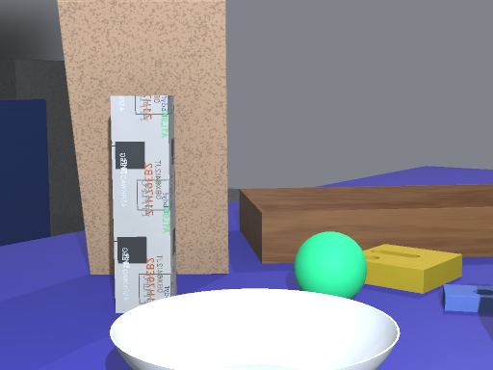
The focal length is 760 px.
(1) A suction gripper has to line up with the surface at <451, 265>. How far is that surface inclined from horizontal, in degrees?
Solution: 89
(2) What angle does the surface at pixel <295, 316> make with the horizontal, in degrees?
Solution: 51
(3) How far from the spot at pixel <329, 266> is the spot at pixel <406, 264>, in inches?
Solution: 4.2
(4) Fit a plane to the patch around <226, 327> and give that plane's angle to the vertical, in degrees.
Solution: 42
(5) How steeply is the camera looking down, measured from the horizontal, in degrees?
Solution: 7
